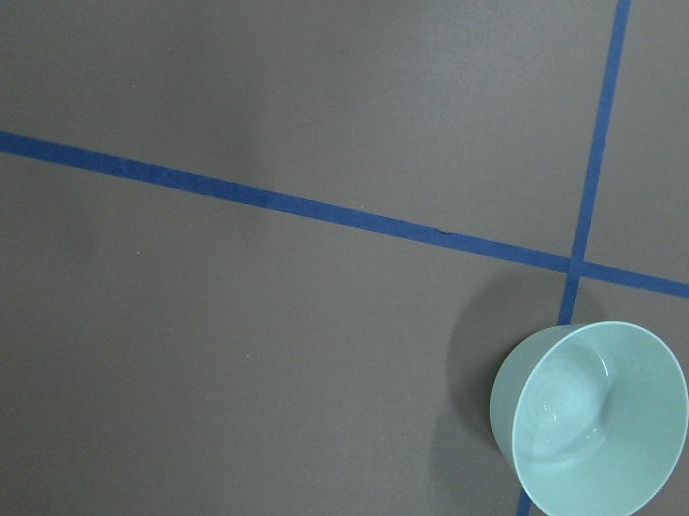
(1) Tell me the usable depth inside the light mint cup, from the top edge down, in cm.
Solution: 4.1
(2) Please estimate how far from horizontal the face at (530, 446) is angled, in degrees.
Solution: 11
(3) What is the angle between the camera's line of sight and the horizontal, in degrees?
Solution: 76
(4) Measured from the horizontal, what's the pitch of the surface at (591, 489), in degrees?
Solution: 70
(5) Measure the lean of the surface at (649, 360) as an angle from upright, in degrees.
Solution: 23
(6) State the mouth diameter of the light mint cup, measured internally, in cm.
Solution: 11.2
